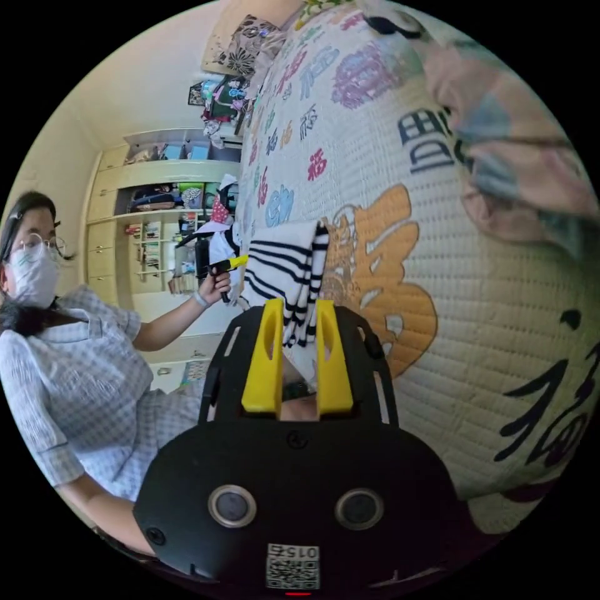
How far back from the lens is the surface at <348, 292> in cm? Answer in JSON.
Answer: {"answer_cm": 16.3}
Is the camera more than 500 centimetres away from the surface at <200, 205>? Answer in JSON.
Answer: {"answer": false}
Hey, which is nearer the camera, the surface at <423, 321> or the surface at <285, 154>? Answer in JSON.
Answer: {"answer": "surface at <423, 321>"}
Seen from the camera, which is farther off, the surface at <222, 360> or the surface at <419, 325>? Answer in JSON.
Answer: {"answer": "surface at <419, 325>"}
